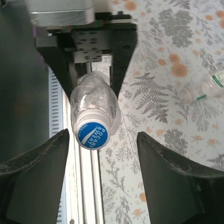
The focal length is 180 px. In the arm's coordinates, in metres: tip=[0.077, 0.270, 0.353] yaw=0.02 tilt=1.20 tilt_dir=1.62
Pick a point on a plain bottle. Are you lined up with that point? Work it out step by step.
Plain bottle: at (93, 106)
Spot straight below the gripper: (102, 134)
Gap right in the picture ≈ -0.011 m
Gap up in the picture ≈ 0.031 m
Picture right, in the arm's axes = (cos(yaw), sin(yaw)) = (cos(0.02), sin(0.02)) = (1.000, 0.020)
Picture up, in the arm's axes = (-sin(yaw), cos(yaw)) = (-0.020, 1.000)
Move = gap right × picture right + gap up × picture up = -0.011 × (1.000, 0.020) + 0.031 × (-0.020, 1.000) = (-0.012, 0.031) m
Goal = tip + move = (0.077, 0.270) + (-0.012, 0.031) = (0.065, 0.301) m
Length of the move = √((-0.012)² + 0.031²) = 0.033 m
Lined up (within 0.02 m)? 0.033 ≥ 0.02, so no
